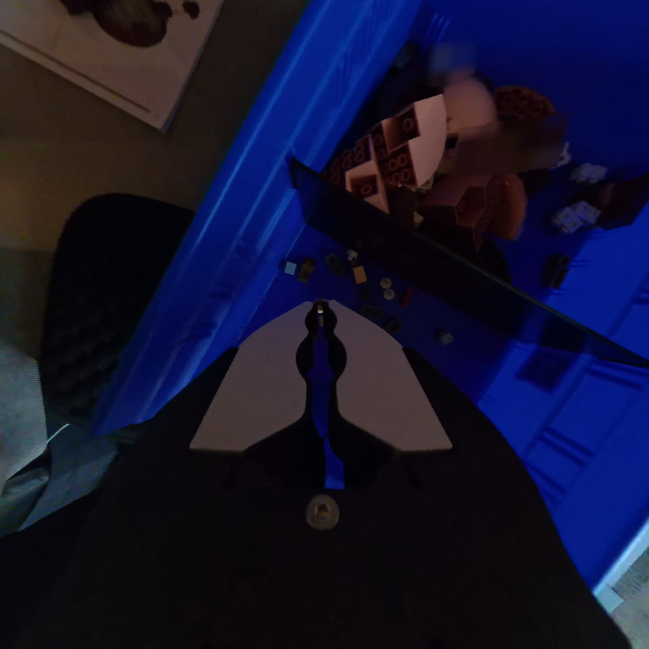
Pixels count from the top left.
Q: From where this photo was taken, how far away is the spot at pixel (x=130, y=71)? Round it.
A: 20 cm
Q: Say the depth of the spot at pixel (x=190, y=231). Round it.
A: 10 cm
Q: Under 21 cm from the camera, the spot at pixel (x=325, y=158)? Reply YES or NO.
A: YES
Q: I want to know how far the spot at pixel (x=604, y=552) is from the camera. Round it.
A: 12 cm
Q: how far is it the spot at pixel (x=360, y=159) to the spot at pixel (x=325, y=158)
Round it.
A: 2 cm
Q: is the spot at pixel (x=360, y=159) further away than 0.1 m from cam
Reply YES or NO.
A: YES
